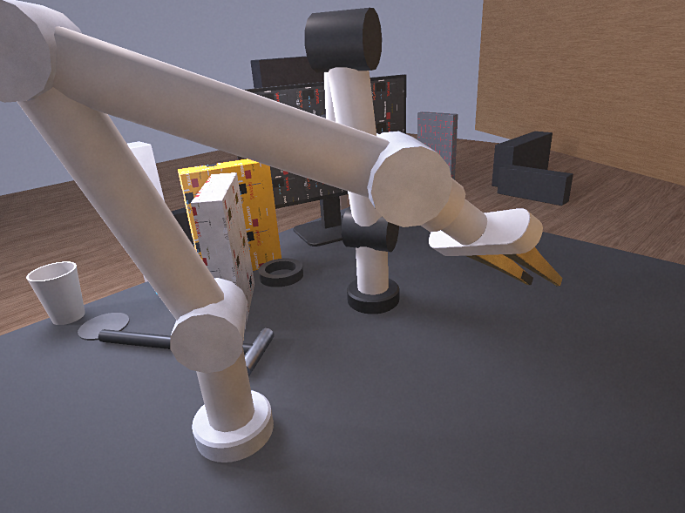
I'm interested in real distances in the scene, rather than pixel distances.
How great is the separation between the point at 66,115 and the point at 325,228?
95.1 cm

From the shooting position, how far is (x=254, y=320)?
93.3 cm

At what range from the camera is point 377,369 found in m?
0.767

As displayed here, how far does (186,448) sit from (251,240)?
1.861 feet

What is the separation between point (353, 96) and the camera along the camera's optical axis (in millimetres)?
704

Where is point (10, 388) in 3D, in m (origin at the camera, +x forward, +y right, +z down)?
(0.781, -0.579, 0.230)

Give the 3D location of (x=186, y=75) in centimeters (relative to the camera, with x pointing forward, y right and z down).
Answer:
(43.2, -15.1, -17.6)

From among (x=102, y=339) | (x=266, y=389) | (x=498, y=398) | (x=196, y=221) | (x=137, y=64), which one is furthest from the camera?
(x=102, y=339)

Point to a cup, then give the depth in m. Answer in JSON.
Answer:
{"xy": [58, 291], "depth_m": 0.922}

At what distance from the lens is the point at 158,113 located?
42.8 cm

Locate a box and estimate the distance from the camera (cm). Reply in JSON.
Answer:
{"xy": [224, 232], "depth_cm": 81.0}

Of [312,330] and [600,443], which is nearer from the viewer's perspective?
[600,443]

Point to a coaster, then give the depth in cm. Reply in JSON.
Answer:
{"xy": [103, 323], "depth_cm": 94.8}

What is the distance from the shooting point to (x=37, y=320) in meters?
2.172

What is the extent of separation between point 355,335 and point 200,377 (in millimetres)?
347

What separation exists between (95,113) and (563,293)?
91.1 cm

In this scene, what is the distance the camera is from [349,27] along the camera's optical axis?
0.635 m

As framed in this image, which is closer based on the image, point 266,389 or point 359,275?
point 266,389

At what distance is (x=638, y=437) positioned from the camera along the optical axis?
1.994 feet

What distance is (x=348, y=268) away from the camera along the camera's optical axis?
1.123 metres
